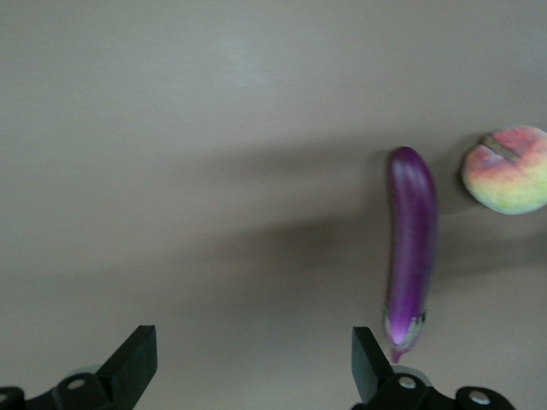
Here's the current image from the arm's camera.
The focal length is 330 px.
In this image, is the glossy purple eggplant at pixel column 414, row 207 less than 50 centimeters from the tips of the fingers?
yes

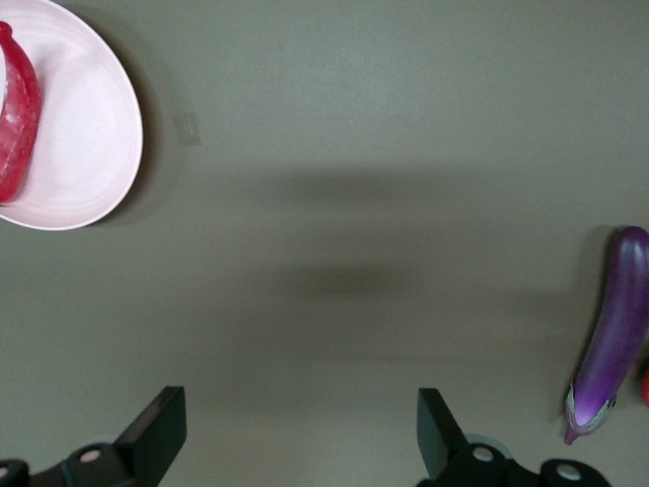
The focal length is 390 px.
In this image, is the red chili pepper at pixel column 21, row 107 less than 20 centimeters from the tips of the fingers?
no

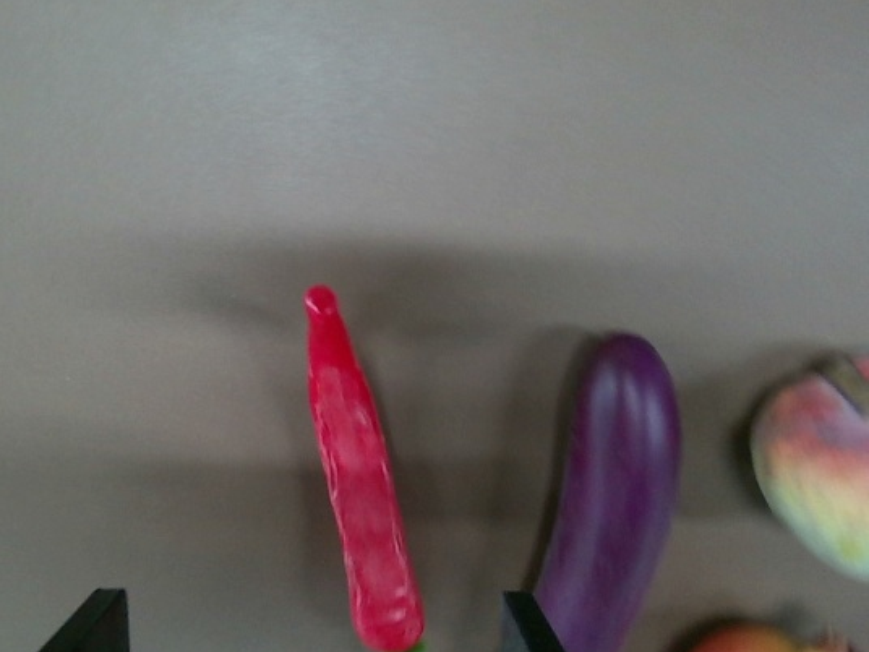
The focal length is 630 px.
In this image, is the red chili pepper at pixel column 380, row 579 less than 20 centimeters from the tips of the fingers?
yes

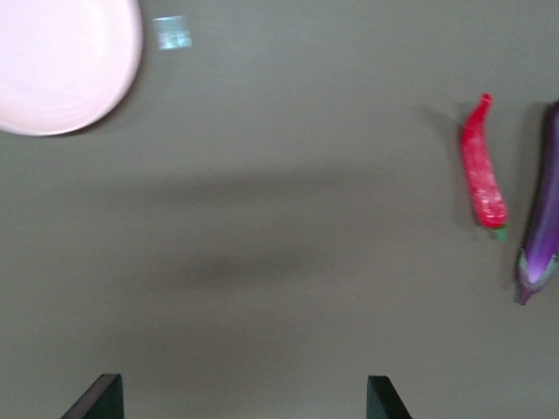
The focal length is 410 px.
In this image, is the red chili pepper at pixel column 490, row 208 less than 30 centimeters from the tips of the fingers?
no

